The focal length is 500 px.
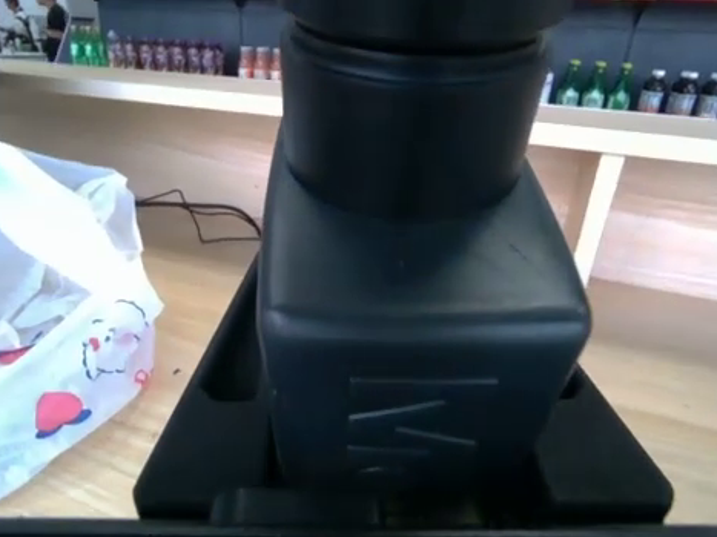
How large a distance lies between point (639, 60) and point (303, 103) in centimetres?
207.2

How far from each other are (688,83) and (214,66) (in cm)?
181.5

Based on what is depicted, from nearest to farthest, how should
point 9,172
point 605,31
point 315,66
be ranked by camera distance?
point 315,66 → point 9,172 → point 605,31

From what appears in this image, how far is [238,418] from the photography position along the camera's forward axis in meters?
0.08

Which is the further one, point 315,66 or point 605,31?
point 605,31

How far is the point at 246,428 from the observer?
7.5 cm

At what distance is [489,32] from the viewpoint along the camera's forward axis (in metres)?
0.05

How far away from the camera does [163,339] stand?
0.42m

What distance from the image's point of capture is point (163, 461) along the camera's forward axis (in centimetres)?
7.0

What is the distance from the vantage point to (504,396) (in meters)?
0.06

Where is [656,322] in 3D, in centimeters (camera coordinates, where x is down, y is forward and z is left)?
(5.3, 49.1, -28.5)

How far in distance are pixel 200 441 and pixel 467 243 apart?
0.05m

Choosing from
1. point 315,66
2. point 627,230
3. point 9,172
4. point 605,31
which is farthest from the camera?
point 605,31

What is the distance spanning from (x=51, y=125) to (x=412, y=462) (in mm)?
859

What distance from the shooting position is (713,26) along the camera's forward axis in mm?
1638

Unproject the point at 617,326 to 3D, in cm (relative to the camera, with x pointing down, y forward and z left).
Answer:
(5.5, 48.2, -24.5)

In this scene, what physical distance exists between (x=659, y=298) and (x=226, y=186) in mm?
538

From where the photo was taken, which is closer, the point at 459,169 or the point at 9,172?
the point at 459,169

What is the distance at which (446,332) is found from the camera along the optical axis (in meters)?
0.06

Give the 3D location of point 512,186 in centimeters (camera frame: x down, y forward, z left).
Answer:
(-1.1, 6.9, -2.1)

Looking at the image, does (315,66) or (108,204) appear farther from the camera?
(108,204)

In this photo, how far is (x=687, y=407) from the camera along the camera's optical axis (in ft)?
1.27

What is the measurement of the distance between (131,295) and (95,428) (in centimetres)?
9.8
